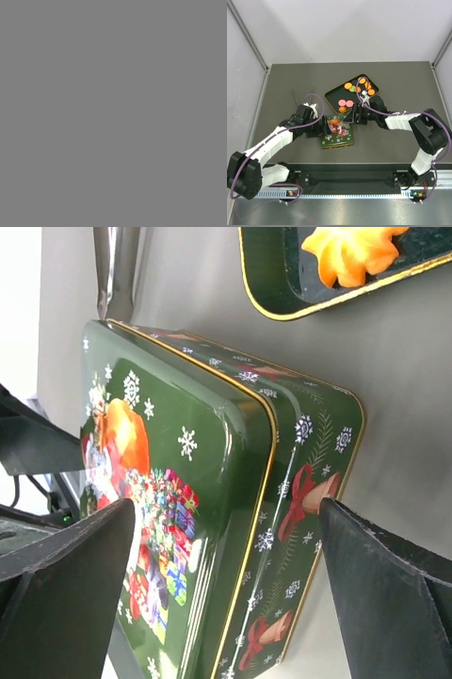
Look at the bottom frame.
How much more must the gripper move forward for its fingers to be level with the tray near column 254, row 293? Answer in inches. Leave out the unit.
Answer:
3.3
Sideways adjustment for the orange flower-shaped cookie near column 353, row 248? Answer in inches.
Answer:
right: 1.9
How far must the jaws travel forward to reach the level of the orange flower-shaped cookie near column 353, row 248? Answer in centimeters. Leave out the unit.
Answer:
7.0
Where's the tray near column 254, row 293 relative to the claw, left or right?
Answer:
right
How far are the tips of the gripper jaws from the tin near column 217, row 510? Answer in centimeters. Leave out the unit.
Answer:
2.0
